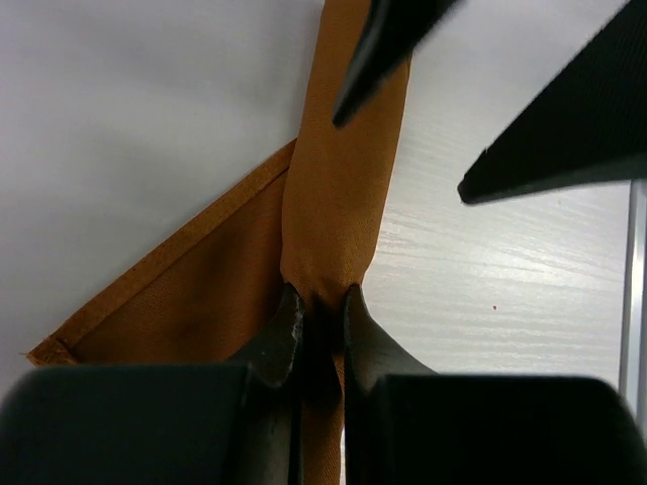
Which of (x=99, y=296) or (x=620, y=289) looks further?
(x=620, y=289)

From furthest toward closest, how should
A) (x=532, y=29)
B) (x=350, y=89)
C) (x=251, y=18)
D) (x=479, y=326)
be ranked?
(x=532, y=29) > (x=479, y=326) > (x=251, y=18) > (x=350, y=89)

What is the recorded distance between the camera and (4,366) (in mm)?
123

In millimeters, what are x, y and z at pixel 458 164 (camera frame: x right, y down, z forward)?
(62, -38, 189)

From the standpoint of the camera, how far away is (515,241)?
0.198m

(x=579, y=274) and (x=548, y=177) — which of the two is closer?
(x=548, y=177)

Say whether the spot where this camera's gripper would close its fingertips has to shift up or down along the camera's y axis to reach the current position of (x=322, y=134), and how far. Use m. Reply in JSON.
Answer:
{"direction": "up", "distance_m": 0.059}

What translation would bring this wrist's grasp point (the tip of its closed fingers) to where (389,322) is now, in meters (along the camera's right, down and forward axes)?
(0.028, 0.015, 0.021)

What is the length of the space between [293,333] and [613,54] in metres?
0.105

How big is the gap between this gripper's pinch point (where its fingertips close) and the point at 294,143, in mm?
60

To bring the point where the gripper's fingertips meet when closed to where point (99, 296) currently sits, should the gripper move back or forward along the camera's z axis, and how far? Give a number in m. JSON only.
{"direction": "back", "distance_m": 0.018}

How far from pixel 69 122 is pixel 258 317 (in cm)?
9.3

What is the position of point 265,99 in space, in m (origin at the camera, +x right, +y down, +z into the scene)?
(-0.025, -0.058, 0.157)

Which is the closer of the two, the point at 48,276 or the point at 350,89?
the point at 350,89

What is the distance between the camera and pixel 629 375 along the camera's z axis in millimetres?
220

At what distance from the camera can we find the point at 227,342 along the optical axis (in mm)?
142

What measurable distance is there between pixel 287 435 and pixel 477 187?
94 mm

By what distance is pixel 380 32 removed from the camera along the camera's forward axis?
7.9 cm

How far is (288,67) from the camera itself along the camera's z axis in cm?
16.1

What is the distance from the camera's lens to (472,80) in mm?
195

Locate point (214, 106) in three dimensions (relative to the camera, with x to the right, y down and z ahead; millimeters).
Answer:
(-43, -52, 150)

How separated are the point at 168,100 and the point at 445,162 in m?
0.122

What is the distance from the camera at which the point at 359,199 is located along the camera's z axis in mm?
144

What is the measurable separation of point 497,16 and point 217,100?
154 mm

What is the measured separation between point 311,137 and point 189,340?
0.280 ft

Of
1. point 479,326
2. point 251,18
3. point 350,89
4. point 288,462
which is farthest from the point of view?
point 479,326

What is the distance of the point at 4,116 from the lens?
0.415 ft
